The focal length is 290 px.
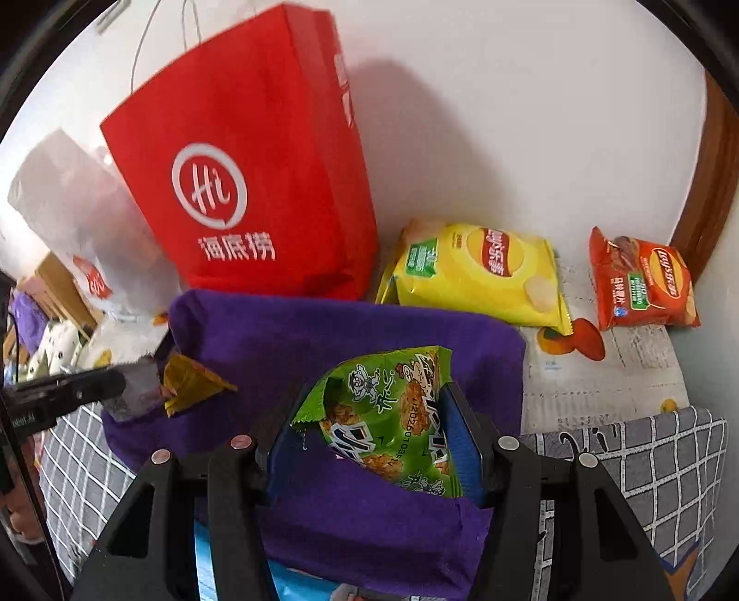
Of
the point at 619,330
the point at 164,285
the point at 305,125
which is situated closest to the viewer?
the point at 305,125

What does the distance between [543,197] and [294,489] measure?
37.9 centimetres

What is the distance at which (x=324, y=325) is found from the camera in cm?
25.7

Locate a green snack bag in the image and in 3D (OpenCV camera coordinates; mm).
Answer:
[393, 416], at (6, 35, 95)

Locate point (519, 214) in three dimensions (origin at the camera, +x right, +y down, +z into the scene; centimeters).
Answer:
(16.9, -11.8, 29.0)

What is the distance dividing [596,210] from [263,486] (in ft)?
1.317

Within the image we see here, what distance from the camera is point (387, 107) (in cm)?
22.8

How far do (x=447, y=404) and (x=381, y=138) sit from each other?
0.875ft

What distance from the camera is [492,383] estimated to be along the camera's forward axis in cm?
19.2

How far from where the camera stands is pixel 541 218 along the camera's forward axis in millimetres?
286

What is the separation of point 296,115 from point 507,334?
0.219 meters

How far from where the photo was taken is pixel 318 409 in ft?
0.289

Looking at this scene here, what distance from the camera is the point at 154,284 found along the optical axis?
289mm

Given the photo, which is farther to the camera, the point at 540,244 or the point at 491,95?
the point at 540,244

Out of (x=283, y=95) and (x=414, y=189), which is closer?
(x=283, y=95)

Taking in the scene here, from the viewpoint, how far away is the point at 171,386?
195 millimetres

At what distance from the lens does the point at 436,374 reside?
112mm

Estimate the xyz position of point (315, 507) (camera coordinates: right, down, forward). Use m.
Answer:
(-0.043, 0.138, 0.167)
